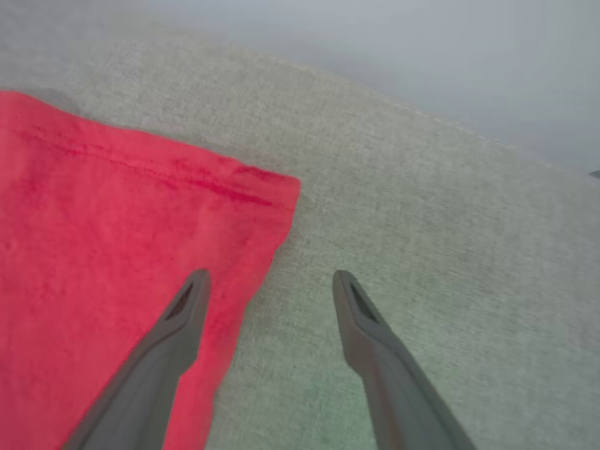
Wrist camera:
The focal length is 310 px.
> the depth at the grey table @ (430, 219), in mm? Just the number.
189
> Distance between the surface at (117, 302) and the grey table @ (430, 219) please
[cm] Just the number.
18.1
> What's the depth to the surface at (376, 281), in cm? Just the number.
17.8
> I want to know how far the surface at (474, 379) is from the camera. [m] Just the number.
0.174
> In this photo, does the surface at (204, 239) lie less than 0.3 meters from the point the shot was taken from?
yes
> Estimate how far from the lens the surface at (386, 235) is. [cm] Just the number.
18.4
